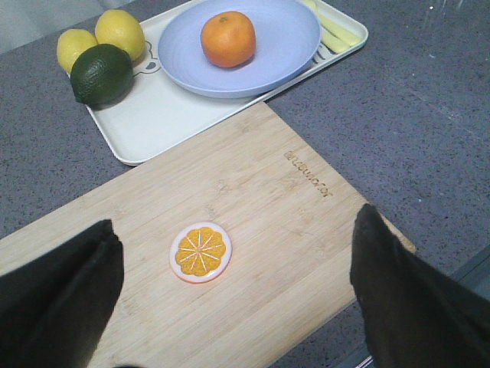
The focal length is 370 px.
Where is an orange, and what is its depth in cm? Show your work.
Location: (228, 34)
Endpoints: (202, 46), (254, 33)
Size in pixels = √((254 - 202)² + (46 - 33)²) = 54 px
Physical size ≈ 6.8 cm
Distance = focal length · physical size / size in pixels = 370 · 6.8 / 54 = 46.6 cm
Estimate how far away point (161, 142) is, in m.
0.445
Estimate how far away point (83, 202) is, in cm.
38.7
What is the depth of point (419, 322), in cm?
8.0
